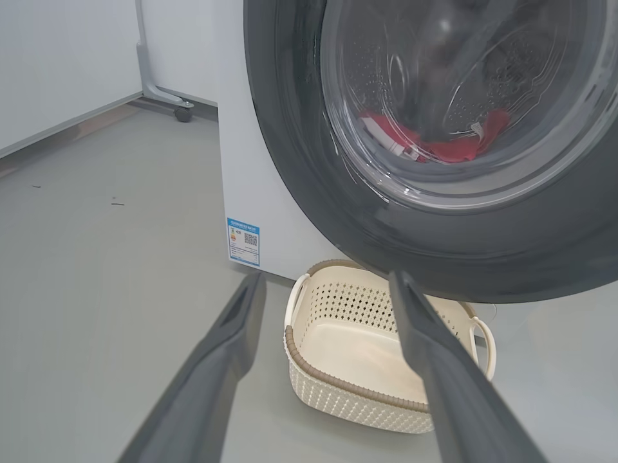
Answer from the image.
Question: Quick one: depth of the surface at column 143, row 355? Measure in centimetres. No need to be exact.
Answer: 42 centimetres

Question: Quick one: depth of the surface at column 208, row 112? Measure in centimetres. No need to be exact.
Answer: 82 centimetres

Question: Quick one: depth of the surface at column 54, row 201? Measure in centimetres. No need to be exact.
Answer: 56 centimetres

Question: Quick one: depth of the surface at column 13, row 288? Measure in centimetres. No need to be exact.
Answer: 44 centimetres

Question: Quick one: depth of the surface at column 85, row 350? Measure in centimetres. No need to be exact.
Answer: 41 centimetres

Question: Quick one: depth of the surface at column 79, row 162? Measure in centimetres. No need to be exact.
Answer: 64 centimetres

